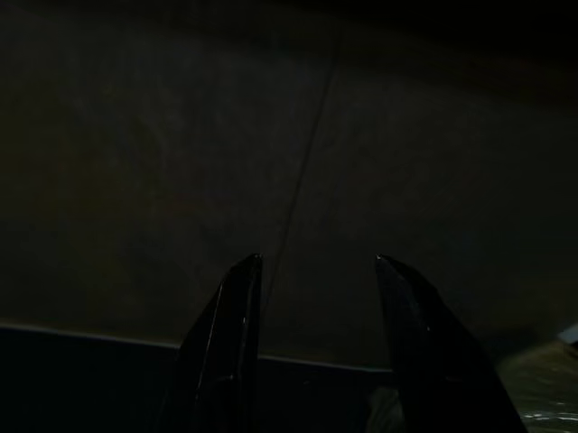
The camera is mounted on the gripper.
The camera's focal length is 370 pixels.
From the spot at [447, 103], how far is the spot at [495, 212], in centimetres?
18.6
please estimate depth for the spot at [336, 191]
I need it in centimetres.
43.6
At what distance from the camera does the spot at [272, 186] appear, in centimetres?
43.4
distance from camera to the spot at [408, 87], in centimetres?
33.3
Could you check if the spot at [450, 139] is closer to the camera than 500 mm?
yep
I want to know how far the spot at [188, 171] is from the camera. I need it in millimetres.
423
